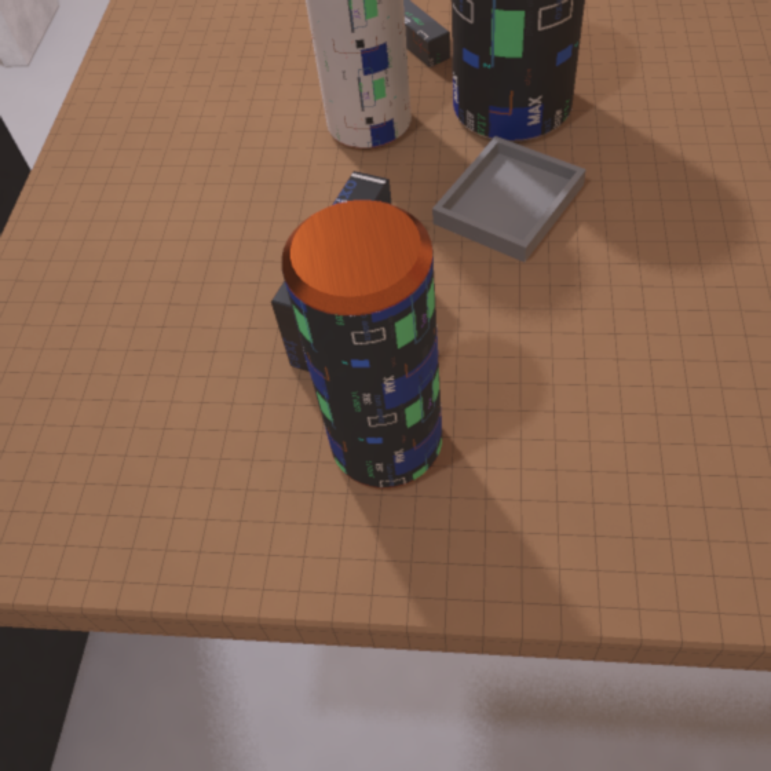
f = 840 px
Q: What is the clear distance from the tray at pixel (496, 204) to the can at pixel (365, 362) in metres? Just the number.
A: 0.11
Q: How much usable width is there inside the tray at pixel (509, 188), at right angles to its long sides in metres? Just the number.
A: 0.05
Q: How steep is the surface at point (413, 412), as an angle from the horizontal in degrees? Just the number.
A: 90
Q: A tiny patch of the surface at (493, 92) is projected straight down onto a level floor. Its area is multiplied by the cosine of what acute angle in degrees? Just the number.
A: 90
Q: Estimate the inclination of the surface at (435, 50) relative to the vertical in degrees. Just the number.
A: 0
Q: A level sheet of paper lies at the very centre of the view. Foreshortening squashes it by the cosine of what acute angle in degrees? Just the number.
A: 34
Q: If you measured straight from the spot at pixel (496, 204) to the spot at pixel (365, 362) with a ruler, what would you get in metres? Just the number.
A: 0.21
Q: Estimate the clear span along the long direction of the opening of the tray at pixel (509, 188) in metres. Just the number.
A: 0.06
